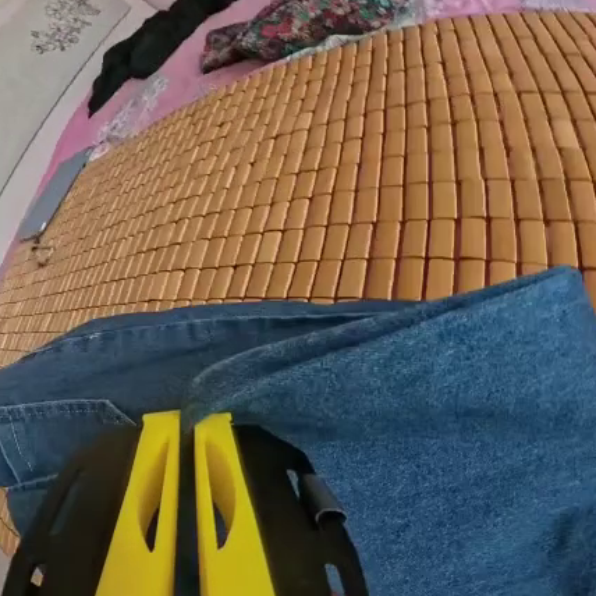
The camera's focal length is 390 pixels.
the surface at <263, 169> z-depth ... 47.2 centimetres
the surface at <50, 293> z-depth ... 63.7 centimetres
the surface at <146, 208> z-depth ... 57.5 centimetres
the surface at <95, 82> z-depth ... 116.4 centimetres
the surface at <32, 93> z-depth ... 104.0 centimetres
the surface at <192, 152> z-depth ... 59.1 centimetres
